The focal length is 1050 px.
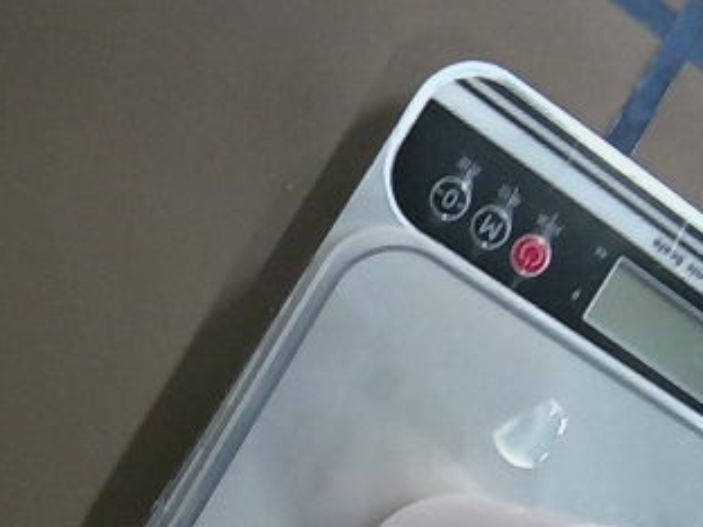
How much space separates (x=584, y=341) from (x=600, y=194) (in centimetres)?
4.5

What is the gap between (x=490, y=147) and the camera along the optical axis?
0.993 feet

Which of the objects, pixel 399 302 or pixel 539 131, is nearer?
pixel 399 302

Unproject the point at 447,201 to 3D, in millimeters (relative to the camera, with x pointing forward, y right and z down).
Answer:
(300, 27, -17)

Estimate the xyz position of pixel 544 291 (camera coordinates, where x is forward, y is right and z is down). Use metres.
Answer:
(0.306, 0.056, 0.008)

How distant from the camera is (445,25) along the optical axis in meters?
0.32

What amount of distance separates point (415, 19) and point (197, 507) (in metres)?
0.16

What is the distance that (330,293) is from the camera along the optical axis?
279 mm

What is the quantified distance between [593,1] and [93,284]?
17.4 cm

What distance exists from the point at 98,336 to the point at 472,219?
4.41 inches

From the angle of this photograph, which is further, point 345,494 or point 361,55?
point 361,55

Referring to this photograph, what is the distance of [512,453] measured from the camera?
0.955 feet

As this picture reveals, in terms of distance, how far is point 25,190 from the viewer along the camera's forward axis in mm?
294

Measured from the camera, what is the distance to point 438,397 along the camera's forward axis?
287 millimetres

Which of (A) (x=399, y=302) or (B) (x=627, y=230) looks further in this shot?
(B) (x=627, y=230)

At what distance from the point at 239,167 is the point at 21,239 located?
0.07 metres

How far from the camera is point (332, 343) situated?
0.28 meters

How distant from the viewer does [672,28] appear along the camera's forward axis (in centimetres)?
33.7

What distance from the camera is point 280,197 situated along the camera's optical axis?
0.31 metres

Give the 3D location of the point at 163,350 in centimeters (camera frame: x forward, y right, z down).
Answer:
(30.2, -5.5, 2.5)

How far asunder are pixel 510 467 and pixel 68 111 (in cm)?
15.9
